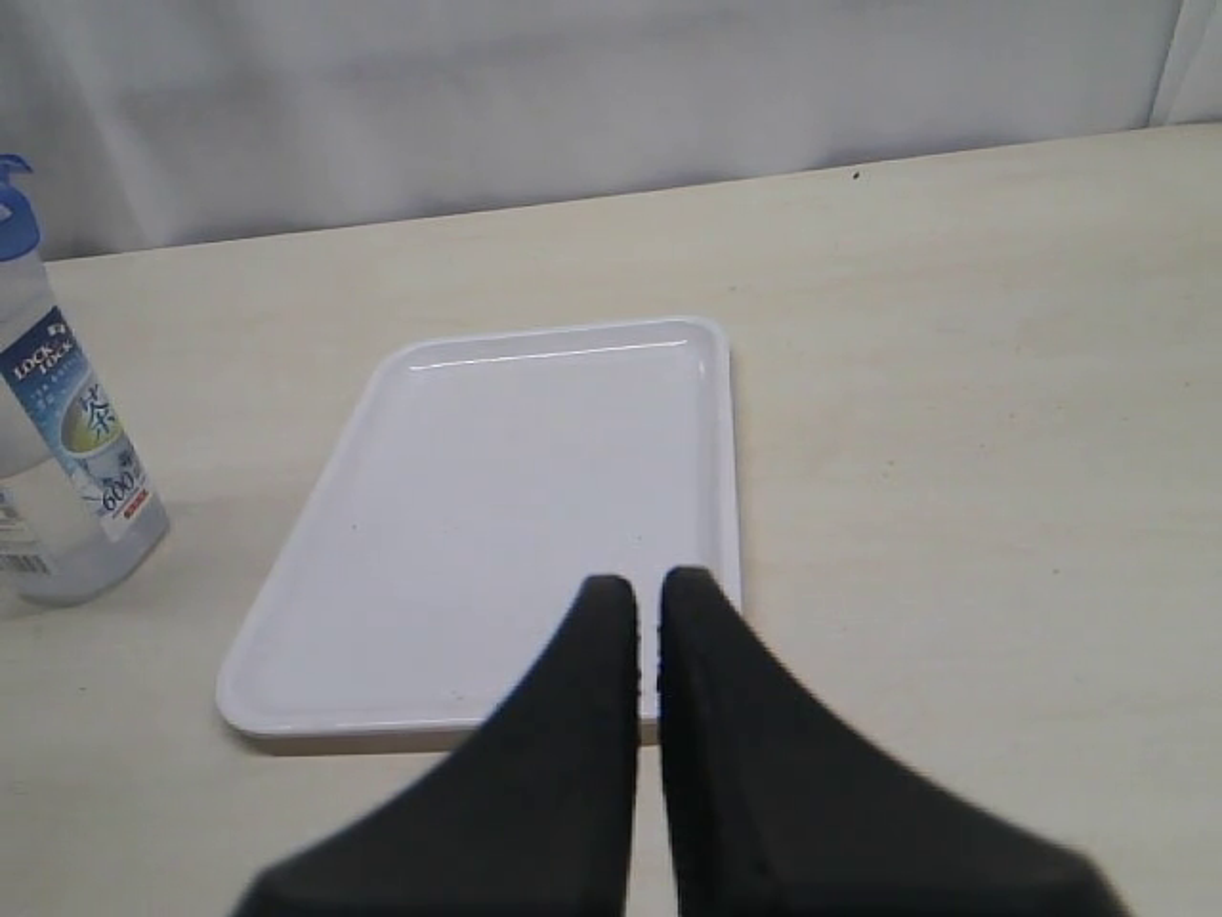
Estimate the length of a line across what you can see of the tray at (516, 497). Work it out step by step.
Physical span: about 19.6 cm
Edges: (293, 532), (738, 529)
Span in the image = sqrt((738 - 293)^2 + (532 - 529)^2) = 445 px
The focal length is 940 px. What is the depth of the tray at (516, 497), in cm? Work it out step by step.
Distance = focal length * physical span / span in the image = 940 * 19.6 / 445 = 41.4 cm
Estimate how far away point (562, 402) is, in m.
0.492
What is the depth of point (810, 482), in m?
0.417
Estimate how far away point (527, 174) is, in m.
0.712
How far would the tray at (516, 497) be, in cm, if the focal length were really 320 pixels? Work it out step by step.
Distance = focal length * physical span / span in the image = 320 * 19.6 / 445 = 14.1 cm
